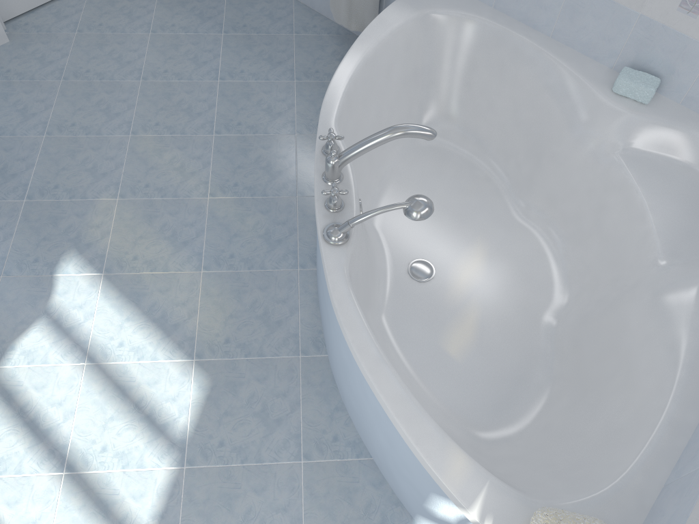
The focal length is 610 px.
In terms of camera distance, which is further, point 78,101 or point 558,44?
point 78,101

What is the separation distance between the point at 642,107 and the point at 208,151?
159 centimetres

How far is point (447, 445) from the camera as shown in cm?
135

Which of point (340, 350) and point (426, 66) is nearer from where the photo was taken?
point (340, 350)

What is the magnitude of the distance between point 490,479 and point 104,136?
1963 mm

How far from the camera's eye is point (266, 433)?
1.79 m

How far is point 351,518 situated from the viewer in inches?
65.7

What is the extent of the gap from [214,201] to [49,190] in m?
0.62

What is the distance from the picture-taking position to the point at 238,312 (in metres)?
2.01

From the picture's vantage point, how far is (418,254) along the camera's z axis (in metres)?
2.15

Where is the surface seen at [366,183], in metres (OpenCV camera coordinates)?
(0.07, -0.29, 2.26)

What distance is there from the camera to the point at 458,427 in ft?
5.90

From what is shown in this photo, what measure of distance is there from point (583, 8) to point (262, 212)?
132 cm

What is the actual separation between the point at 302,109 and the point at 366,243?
884mm

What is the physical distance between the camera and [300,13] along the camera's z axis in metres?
2.96

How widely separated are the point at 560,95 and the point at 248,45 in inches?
56.6

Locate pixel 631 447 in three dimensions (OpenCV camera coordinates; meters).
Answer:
(0.65, 0.43, 1.40)

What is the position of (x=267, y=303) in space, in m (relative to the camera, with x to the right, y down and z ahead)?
(-0.27, 0.14, 2.04)

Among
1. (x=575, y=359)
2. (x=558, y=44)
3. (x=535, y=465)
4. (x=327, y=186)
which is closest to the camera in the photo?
(x=535, y=465)

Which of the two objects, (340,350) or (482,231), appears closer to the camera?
(340,350)

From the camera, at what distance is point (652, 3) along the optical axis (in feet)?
6.23

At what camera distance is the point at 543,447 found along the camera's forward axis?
5.52 feet

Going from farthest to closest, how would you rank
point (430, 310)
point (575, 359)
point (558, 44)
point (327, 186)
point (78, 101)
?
point (78, 101) > point (558, 44) > point (430, 310) > point (575, 359) > point (327, 186)
